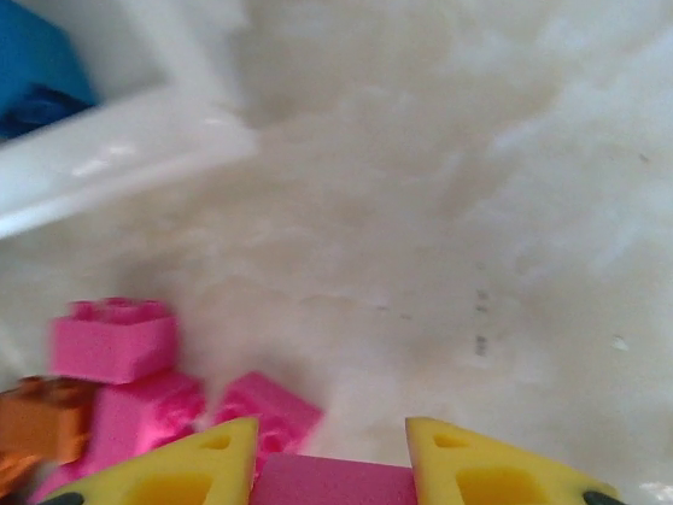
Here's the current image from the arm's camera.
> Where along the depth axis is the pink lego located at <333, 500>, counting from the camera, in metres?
0.077
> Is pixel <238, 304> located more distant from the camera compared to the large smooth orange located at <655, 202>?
large smooth orange not found
